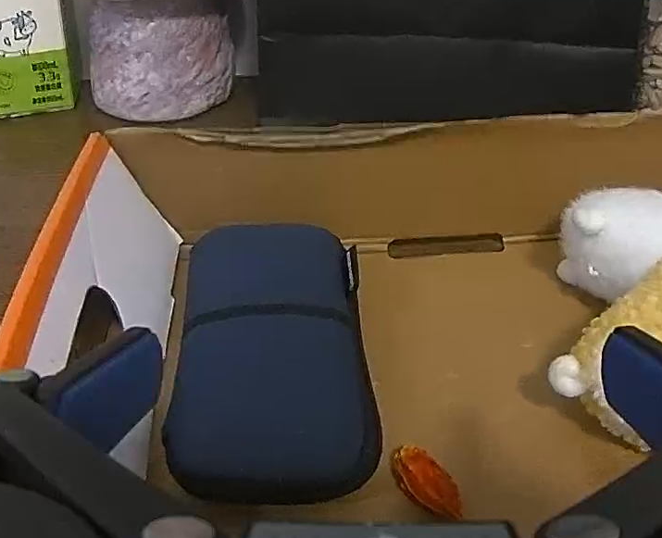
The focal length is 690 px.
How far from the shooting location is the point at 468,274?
328mm

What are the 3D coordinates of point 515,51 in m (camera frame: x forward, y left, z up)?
(0.425, -0.120, 0.141)

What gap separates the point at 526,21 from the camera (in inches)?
16.29

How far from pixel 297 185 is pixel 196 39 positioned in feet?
0.624

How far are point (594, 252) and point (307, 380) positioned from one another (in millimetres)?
136

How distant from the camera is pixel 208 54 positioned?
461 mm

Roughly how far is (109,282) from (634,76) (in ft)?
1.196

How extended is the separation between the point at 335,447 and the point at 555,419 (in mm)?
91

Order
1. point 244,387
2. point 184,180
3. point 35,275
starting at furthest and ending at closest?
point 184,180 → point 244,387 → point 35,275

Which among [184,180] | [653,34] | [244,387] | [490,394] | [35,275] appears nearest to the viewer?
[35,275]

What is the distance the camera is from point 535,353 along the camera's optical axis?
0.284 meters

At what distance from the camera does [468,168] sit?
1.053 ft

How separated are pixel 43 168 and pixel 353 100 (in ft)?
0.692

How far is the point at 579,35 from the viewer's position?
16.37 inches

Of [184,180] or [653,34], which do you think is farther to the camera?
[653,34]

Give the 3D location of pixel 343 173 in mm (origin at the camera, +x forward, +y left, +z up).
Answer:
(318, -5, 44)

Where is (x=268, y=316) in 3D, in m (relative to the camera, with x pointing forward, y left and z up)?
(0.262, 0.023, -0.018)

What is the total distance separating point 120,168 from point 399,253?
14.0 centimetres

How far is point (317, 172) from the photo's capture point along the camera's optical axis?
12.49 inches

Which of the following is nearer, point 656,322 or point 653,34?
point 656,322

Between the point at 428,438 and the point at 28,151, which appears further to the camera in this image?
the point at 28,151

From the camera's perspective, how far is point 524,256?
33.8 centimetres

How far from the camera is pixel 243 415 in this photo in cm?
22.7
